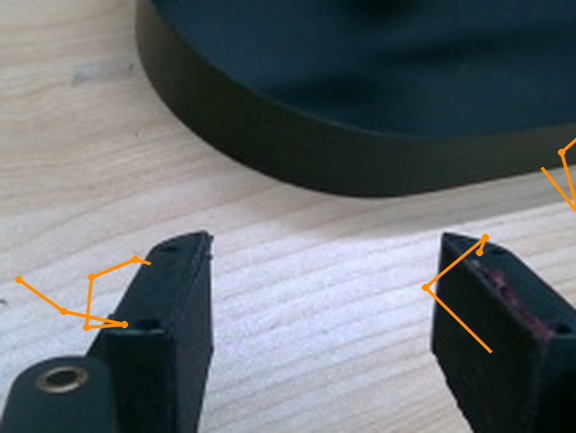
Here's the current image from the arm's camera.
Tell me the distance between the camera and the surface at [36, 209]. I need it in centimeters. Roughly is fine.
Roughly 17 cm from the viewpoint.
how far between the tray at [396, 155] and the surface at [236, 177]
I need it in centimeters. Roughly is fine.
About 5 cm, straight-line.
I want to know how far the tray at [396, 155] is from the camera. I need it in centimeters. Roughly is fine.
The depth is 18 cm.
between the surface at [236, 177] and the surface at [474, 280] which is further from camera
The surface at [236, 177] is farther.
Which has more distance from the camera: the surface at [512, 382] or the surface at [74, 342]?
The surface at [74, 342] is the farther one.
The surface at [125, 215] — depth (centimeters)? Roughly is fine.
It's 17 cm away.
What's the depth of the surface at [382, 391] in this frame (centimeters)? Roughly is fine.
Looks like 16 cm.
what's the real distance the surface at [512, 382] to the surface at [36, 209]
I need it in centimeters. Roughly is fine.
It's about 14 cm.
